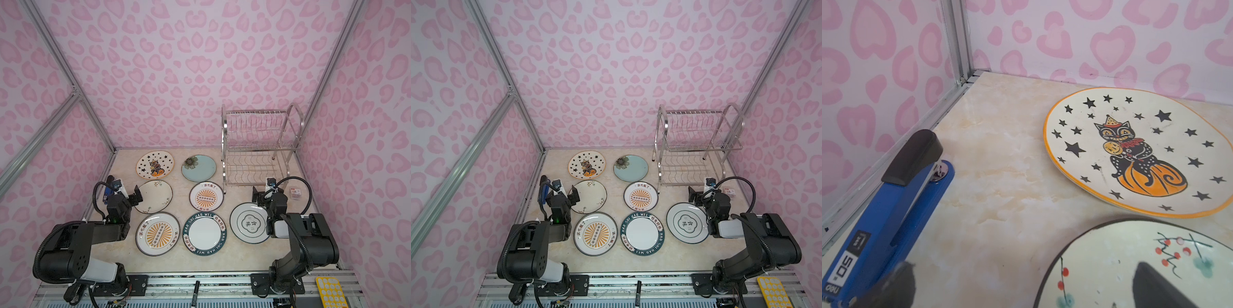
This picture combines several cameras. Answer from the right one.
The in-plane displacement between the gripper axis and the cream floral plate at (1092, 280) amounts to 5.7 centimetres right and 8.1 centimetres down.
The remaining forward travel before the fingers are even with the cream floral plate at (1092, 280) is 5.3 centimetres.
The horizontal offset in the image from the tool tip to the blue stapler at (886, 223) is 10.5 centimetres left.
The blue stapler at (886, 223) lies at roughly 18.3 centimetres from the camera.
